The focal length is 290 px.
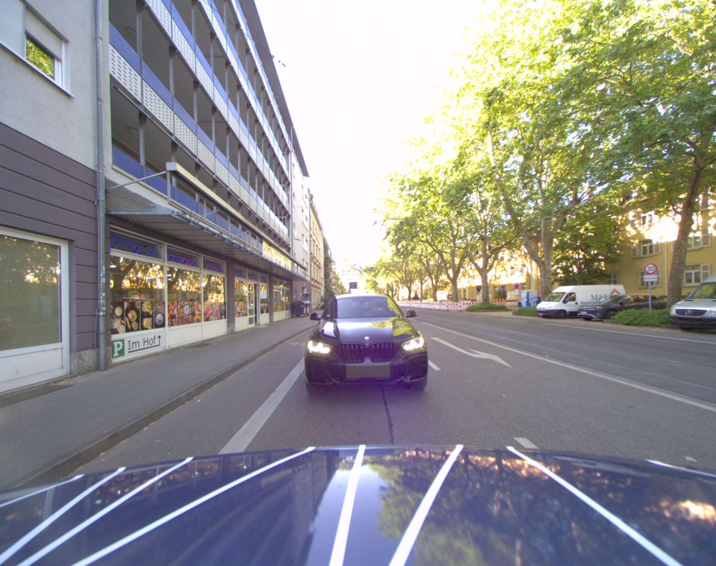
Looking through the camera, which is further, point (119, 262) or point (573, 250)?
point (573, 250)

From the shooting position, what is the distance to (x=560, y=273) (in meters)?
31.0

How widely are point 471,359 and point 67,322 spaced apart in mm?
8657

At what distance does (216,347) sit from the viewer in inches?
379

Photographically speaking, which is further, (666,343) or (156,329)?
(666,343)

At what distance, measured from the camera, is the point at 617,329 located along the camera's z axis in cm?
1439

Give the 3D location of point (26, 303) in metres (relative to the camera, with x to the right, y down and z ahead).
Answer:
(-5.26, 0.35, 4.66)

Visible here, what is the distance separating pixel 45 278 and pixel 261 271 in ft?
37.3

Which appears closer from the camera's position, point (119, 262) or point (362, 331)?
point (362, 331)

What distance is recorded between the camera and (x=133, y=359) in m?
6.72

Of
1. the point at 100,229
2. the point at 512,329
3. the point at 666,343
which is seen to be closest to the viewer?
the point at 100,229

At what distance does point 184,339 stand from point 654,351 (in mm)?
13830

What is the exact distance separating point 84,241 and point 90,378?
103 inches

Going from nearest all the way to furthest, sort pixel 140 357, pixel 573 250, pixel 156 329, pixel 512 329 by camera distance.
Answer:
pixel 140 357
pixel 156 329
pixel 512 329
pixel 573 250

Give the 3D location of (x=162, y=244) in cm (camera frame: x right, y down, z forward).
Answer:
(-520, -99, 785)

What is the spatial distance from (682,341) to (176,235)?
53.7 ft

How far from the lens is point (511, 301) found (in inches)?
1580

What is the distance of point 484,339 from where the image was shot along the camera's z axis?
11.0 metres

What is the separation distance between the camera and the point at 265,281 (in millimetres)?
18229

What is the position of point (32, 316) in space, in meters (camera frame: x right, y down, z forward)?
(-5.26, 0.55, 4.74)

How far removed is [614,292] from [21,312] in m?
27.8

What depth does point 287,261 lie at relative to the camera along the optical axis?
17234 mm

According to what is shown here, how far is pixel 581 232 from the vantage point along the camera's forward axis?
3308cm
